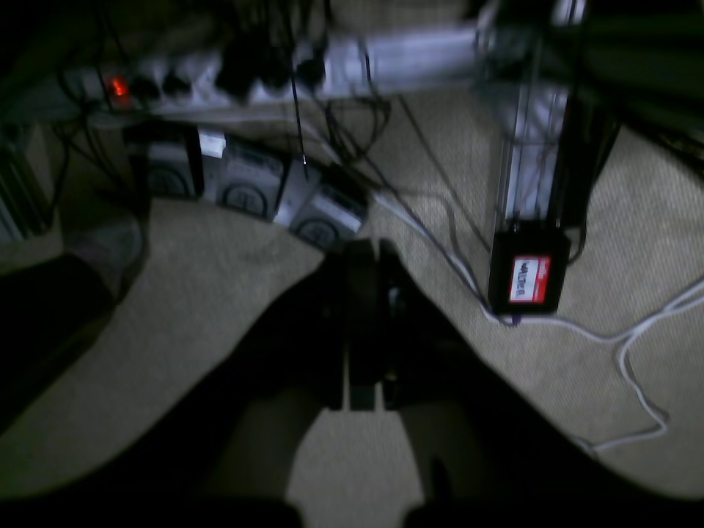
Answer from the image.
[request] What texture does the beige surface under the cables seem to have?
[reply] A woven, fabric-like texture
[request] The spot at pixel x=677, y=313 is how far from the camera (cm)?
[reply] Around 73.0 cm.
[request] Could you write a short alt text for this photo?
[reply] A dim view of cables, small boxy devices and a row of sockets on a beige surface, with a dark gripper in front.
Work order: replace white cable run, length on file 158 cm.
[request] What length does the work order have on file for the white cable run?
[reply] The work order lists a length of 158 cm for the white cable run.
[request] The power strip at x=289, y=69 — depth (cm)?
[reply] 49.0 cm, roughly.
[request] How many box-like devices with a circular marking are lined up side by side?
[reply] Three devices
